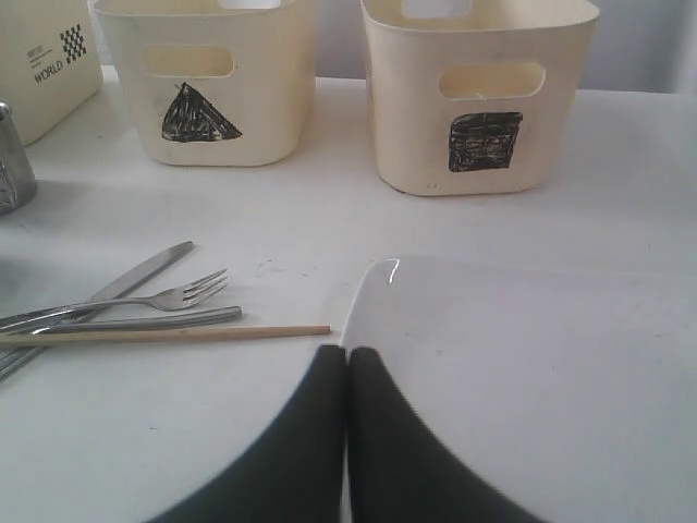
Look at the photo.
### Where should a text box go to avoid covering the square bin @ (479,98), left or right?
Left

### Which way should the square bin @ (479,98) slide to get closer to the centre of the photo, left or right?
Left

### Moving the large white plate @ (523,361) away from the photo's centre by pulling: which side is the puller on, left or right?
Right

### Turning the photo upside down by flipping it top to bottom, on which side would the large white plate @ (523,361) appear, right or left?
Right

